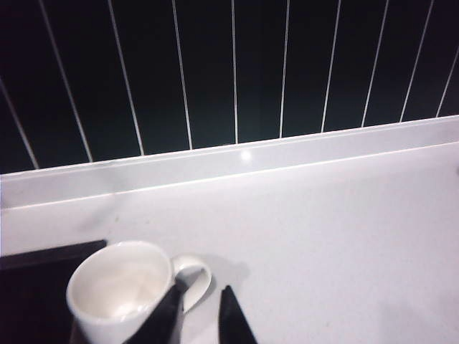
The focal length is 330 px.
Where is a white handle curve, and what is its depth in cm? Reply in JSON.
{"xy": [182, 261], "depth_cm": 31.3}
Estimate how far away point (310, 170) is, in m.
0.579
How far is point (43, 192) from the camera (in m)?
0.503
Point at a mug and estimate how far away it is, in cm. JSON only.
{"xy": [117, 287], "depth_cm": 32.2}
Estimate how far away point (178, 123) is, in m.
0.500
